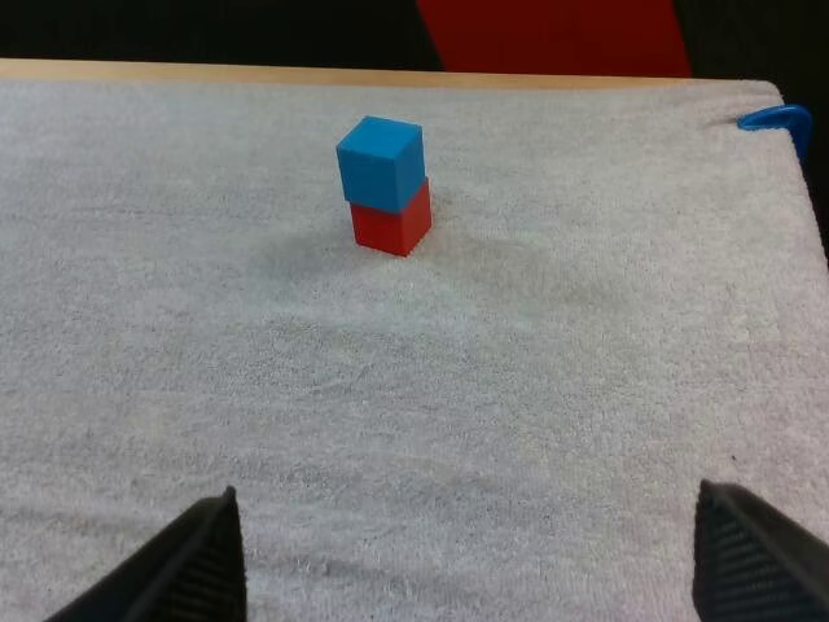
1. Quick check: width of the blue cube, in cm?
5.6
